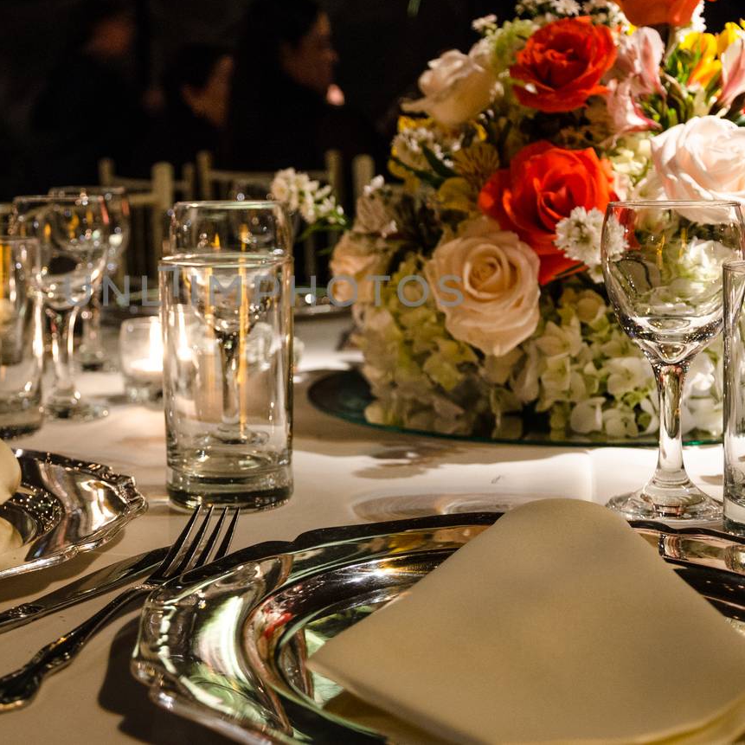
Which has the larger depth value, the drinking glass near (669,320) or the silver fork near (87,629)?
The drinking glass.
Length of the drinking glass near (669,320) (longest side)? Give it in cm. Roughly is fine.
Approximately 16 centimetres.
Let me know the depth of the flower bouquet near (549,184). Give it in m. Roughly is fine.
Approximately 1.09 metres.
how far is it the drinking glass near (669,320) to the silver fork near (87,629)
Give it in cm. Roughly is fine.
Approximately 35 centimetres.
